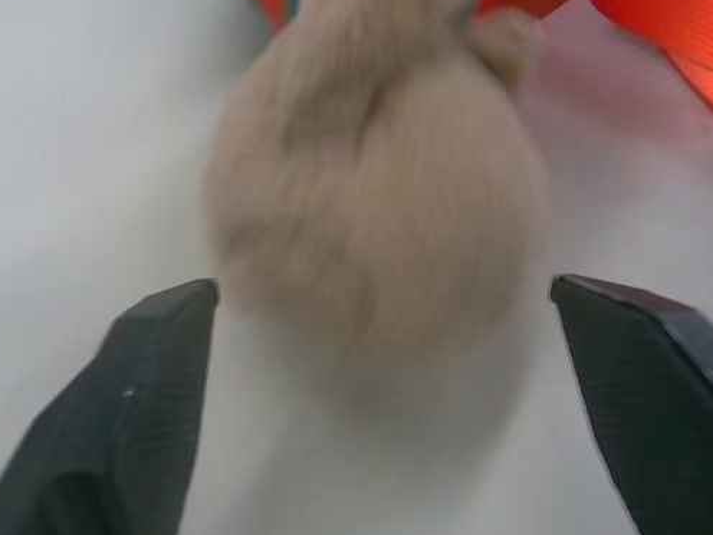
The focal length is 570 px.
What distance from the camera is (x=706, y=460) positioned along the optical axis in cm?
6.6

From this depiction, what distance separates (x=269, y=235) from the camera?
4.21 inches

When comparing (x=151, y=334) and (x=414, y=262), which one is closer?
(x=151, y=334)

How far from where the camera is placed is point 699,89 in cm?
21.8

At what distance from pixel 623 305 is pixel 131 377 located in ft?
0.220

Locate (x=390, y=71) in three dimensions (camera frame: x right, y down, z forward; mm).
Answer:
(6, -36, 104)

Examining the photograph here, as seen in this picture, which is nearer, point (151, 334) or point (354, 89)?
point (151, 334)

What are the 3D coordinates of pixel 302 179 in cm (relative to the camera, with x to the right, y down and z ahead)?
(-1.0, -1.6, 10.4)

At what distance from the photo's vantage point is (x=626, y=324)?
8.2 cm

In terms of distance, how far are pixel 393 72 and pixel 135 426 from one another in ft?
0.246

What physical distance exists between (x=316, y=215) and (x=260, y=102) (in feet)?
0.083

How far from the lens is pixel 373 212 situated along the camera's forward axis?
0.102m

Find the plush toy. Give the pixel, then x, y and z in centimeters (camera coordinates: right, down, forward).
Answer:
[380,183], at (0.4, -1.5, 10.2)

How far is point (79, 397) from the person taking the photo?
0.062 metres

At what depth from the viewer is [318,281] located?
10.7 centimetres

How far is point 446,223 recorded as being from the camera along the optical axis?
10.2 cm

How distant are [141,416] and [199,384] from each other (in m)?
0.024
